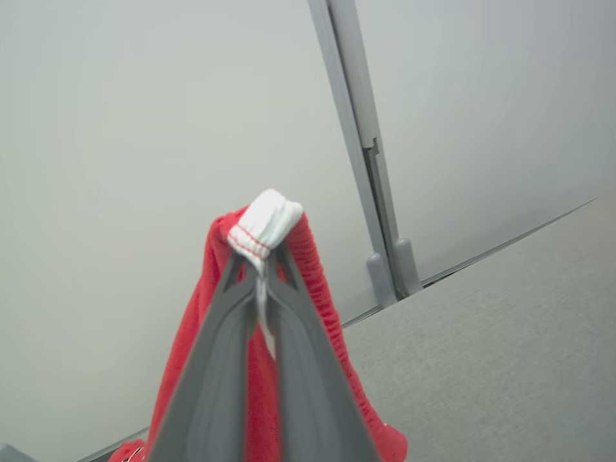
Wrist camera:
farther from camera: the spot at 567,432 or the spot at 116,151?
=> spot at 116,151
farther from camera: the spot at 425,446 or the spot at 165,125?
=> spot at 165,125
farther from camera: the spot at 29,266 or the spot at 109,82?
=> spot at 29,266
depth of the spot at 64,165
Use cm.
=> 35.8
